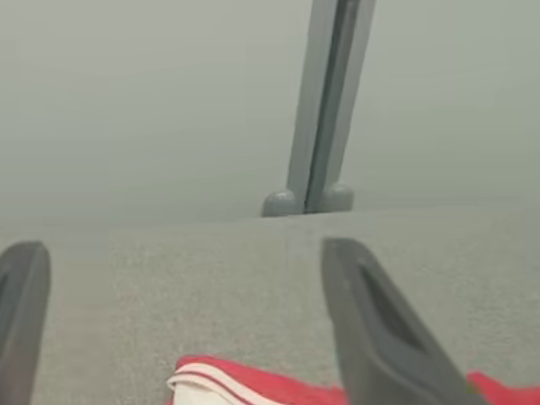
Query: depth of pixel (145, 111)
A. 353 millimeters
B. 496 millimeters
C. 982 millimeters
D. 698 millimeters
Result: D
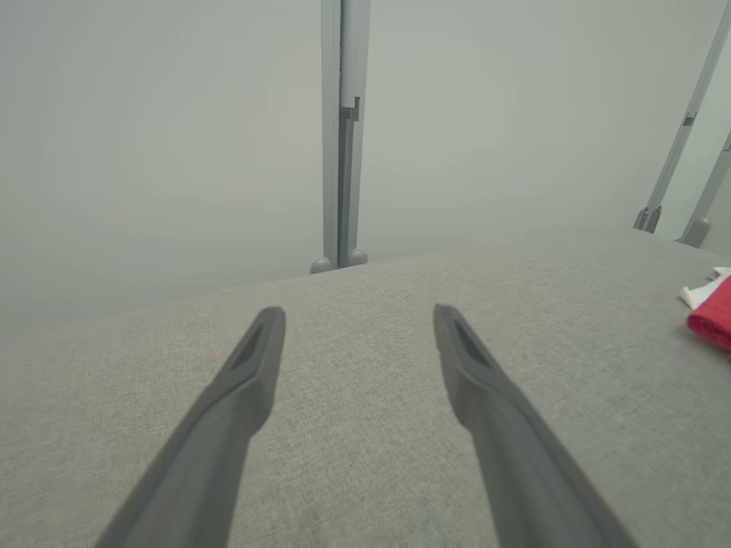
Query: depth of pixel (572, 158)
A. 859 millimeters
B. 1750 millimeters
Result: A
